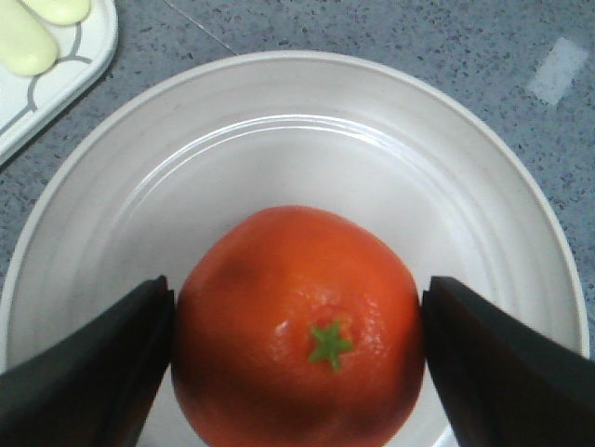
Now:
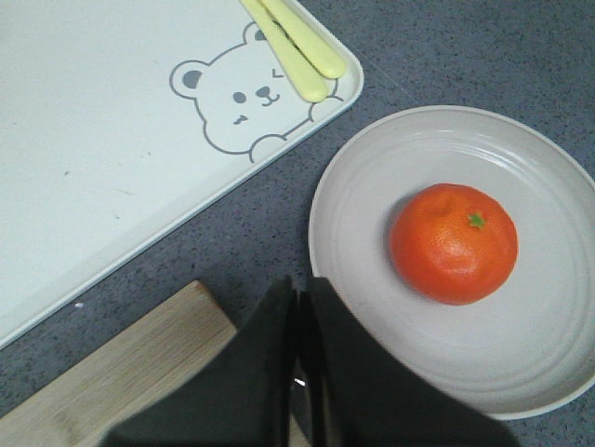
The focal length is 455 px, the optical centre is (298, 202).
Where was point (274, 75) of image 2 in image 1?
out of view
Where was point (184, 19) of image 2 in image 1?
out of view
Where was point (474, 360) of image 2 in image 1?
out of view
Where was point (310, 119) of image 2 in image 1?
[31, 108]
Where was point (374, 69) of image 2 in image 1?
out of view
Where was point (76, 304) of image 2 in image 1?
out of view
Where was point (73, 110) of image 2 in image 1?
out of view
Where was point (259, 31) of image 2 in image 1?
out of view
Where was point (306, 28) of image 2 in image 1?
out of view
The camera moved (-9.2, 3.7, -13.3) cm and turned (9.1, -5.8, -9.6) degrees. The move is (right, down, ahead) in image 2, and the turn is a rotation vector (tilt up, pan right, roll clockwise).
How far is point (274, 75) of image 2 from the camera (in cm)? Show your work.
Same point in image 1: out of view, so can't triangulate
Depth by eye ≈ 34.8 cm
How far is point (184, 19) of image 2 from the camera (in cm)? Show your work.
Same point in image 1: out of view, so can't triangulate
Depth by eye ≈ 36.5 cm
